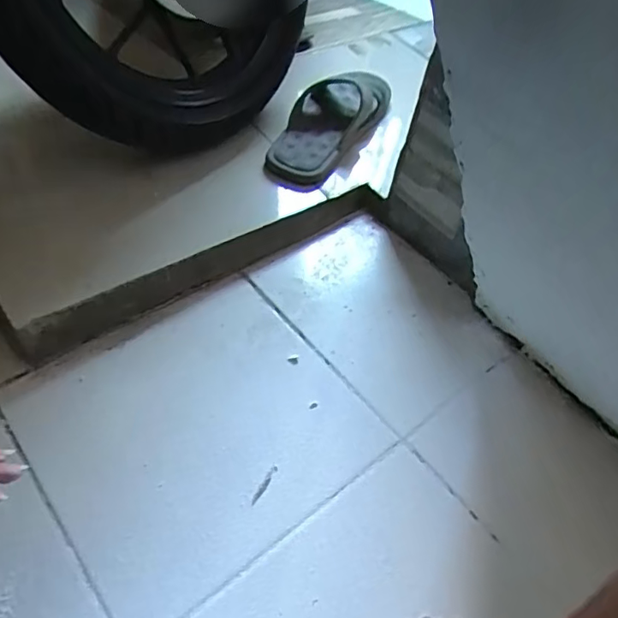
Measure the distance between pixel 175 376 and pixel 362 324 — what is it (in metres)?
0.22

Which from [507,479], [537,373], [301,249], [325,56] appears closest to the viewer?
[507,479]

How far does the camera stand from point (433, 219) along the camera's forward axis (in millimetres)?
676

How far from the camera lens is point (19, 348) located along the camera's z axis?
0.56 m

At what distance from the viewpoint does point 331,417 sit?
1.820 ft

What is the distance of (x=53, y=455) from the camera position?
0.51 m

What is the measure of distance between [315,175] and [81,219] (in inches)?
11.98

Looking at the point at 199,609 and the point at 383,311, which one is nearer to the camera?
the point at 199,609

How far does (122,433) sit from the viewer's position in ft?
1.73

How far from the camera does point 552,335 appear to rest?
55.2cm

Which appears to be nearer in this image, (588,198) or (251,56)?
(588,198)

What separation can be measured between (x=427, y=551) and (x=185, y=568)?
21.4 cm

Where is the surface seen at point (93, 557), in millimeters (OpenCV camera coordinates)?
(-185, 214, 462)

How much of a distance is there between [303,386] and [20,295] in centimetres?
42.5

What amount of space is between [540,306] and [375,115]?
43.2 centimetres

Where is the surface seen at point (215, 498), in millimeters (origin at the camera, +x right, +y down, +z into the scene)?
(-87, 176, 499)

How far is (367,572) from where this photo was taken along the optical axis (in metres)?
0.47

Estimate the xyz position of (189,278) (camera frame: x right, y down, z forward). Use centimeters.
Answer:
(-14.2, -3.6, 64.0)

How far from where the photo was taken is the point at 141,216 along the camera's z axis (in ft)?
2.17

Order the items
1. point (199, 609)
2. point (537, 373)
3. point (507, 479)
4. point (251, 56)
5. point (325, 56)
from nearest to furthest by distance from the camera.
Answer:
point (199, 609)
point (507, 479)
point (537, 373)
point (251, 56)
point (325, 56)

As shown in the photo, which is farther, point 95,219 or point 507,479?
point 95,219

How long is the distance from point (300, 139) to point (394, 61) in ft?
1.48

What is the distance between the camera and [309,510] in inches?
19.60
